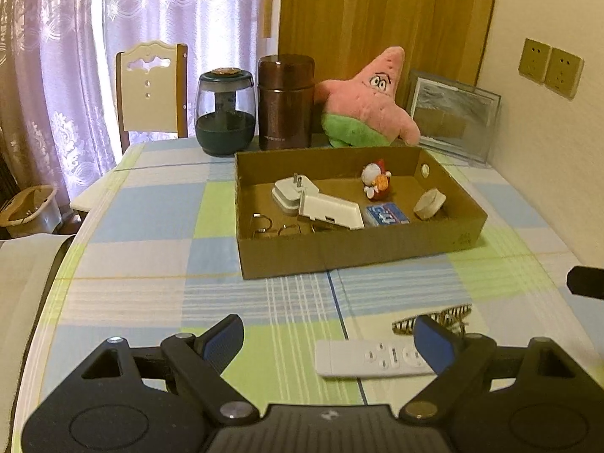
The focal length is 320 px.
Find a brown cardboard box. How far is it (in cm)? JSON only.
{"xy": [363, 253], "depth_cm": 38.5}
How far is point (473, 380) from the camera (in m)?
0.070
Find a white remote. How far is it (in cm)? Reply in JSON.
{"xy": [372, 358], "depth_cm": 28.4}
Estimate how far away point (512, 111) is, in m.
0.582
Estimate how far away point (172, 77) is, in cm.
97.4
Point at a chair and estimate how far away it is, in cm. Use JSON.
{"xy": [148, 93], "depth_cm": 102.1}
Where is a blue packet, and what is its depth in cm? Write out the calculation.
Position in the image: (387, 214)
Opposite edges: (363, 216), (403, 212)
Apparent span = √((403 − 363)² + (216 − 212)²) = 40 px
True span ≈ 5.8 cm
Distance from the camera = focal length × true span ÷ apparent span = 320 × 5.8 ÷ 40 = 46.4 cm
